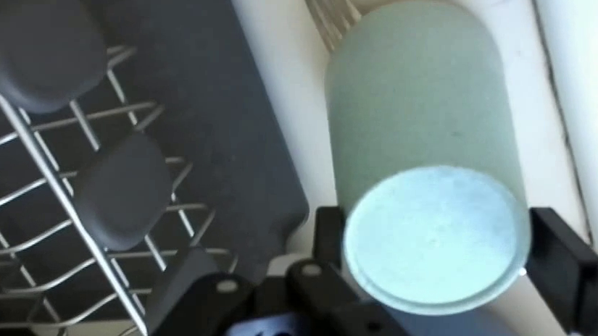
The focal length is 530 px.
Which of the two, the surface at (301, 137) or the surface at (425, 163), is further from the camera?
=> The more distant is the surface at (301, 137).
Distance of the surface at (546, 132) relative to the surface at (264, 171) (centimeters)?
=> Somewhere around 15.9 centimetres.
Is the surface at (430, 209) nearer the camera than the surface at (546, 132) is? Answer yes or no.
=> yes
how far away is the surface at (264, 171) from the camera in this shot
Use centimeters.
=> Maybe 32.0 centimetres.
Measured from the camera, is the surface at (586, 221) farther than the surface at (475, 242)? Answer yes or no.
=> yes
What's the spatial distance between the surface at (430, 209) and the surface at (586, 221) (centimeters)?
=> Roughly 18.9 centimetres in a straight line.
